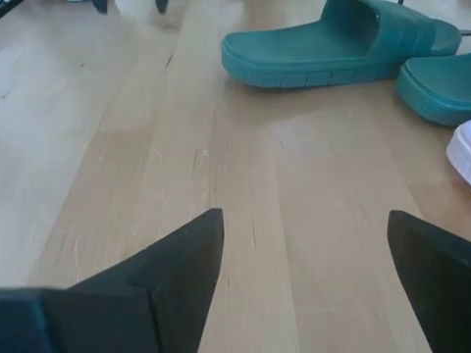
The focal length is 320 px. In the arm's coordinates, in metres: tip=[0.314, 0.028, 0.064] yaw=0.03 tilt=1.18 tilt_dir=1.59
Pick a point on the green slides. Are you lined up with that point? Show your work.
Green slides: pixel (343, 44)
Spot straight below the gripper: (298, 325)
Error right in the image ≈ 0.054 m
Error up in the image ≈ 0.255 m
Image right, in the arm's axes = (cos(yaw), sin(yaw)) = (cos(0.03), sin(0.03)) = (1.000, 0.030)
Image up, in the arm's axes = (-sin(yaw), cos(yaw)) = (-0.030, 1.000)
Move = error right × image right + error up × image up = 0.054 × (1.000, 0.030) + 0.255 × (-0.030, 1.000) = (0.046, 0.257) m
Target = tip + move = (0.314, 0.028) + (0.046, 0.257) = (0.360, 0.285) m
Distance to move = √(0.046² + 0.257²) = 0.261 m
Lined up (within 0.02 m)? 0.261 ≥ 0.02, so no
